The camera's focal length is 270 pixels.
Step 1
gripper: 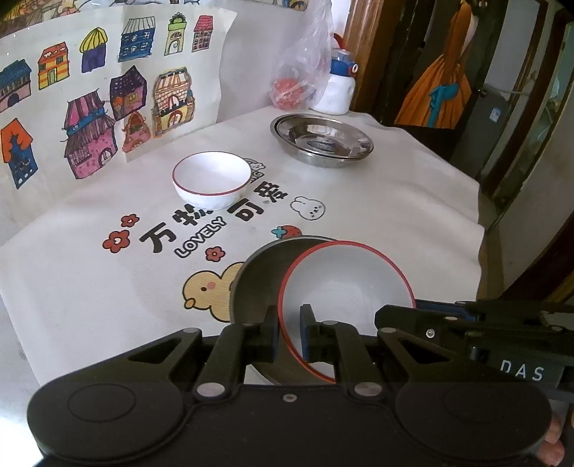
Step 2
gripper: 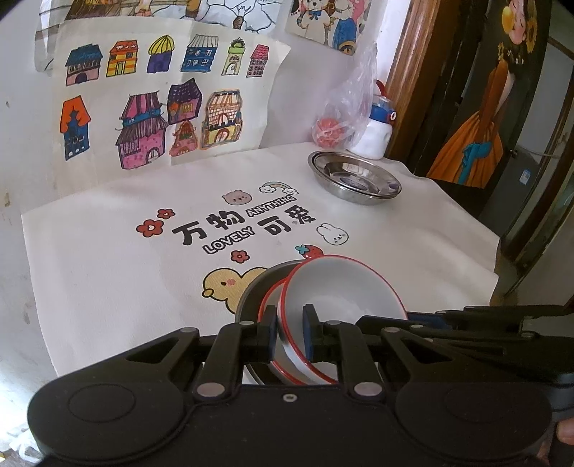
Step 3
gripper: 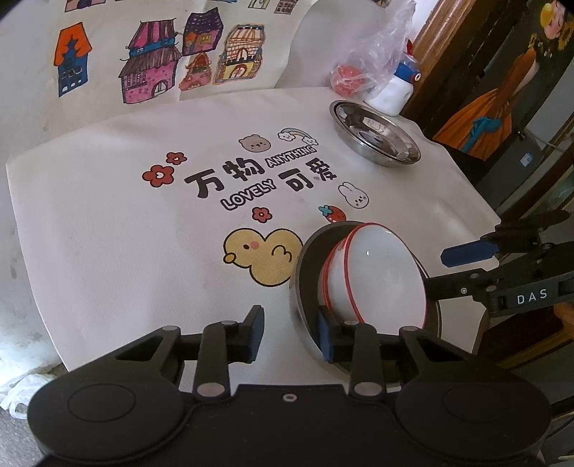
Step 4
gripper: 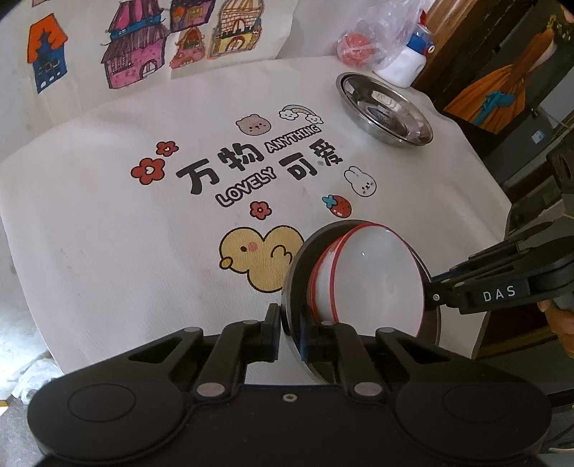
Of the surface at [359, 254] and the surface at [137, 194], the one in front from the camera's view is the surface at [359, 254].
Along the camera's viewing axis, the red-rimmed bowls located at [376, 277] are 6 in out.
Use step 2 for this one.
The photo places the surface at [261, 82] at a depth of 16 in.
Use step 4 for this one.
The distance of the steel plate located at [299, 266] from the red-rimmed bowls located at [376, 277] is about 2 in.
